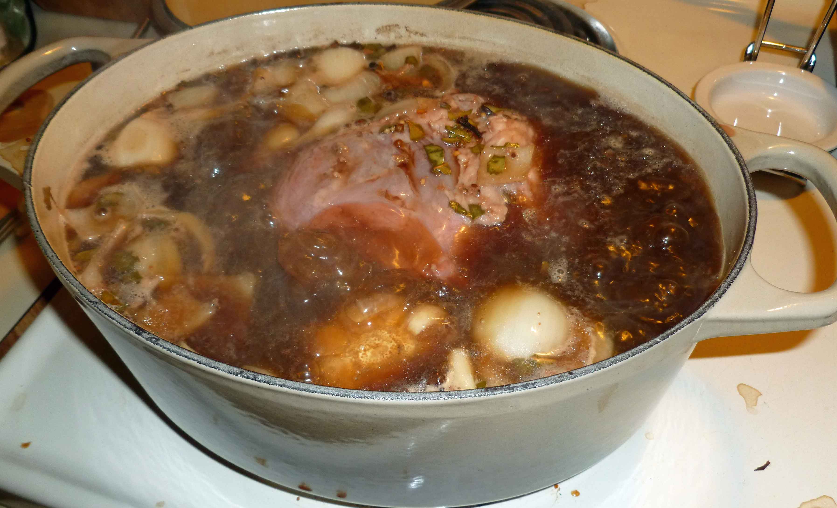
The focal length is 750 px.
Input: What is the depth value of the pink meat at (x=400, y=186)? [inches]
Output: That's 13 in.
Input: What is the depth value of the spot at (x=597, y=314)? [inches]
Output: That's 11 in.
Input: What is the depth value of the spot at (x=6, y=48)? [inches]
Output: That's 17 in.
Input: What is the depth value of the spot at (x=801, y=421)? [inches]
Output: That's 13 in.
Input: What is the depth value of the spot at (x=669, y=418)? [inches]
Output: That's 13 in.
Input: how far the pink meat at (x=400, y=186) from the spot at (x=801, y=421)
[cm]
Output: 20 cm
